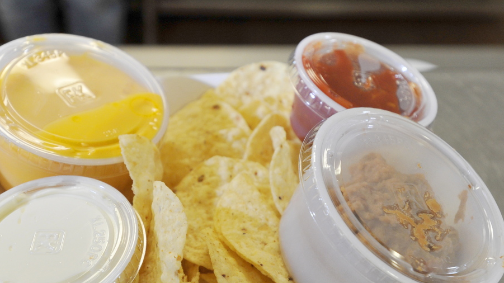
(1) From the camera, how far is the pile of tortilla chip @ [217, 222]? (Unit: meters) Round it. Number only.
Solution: 0.31
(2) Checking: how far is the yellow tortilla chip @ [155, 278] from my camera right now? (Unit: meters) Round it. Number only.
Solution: 0.29
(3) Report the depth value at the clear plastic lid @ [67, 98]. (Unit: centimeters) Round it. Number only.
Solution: 33
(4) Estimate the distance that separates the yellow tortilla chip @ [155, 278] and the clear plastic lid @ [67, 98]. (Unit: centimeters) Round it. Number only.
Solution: 10
